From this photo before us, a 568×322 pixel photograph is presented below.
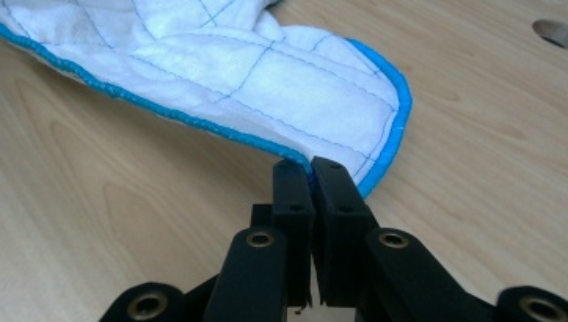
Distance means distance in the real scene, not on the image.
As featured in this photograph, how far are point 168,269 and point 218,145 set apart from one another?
0.078m

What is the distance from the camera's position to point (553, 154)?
0.230 metres

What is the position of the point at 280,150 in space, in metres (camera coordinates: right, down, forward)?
(-0.001, -0.004, 0.122)

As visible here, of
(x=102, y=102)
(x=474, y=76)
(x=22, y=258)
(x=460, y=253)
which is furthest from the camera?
(x=474, y=76)

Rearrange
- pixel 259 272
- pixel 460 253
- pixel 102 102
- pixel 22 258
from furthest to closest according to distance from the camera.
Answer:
1. pixel 102 102
2. pixel 460 253
3. pixel 22 258
4. pixel 259 272

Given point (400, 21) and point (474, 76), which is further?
point (400, 21)

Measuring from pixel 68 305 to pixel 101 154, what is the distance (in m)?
0.082

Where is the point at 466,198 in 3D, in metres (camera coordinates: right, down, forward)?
(0.106, 0.022, 0.200)

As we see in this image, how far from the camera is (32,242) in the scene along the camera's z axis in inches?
6.07

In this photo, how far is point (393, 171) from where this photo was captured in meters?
0.206

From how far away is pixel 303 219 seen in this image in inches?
3.09

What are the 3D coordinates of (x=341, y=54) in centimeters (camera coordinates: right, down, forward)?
(3.9, -7.3, 23.8)

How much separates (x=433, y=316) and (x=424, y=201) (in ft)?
0.511

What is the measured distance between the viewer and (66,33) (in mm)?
202

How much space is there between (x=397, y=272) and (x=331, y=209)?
0.84 inches

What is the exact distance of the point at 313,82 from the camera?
0.205 m

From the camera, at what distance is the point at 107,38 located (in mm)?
220

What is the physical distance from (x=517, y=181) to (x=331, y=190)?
0.595ft

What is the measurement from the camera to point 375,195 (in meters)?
0.194

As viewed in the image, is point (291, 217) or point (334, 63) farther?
point (334, 63)

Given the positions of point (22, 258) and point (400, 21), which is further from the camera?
point (400, 21)

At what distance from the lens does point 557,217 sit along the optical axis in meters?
0.200

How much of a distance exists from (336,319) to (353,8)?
0.888ft
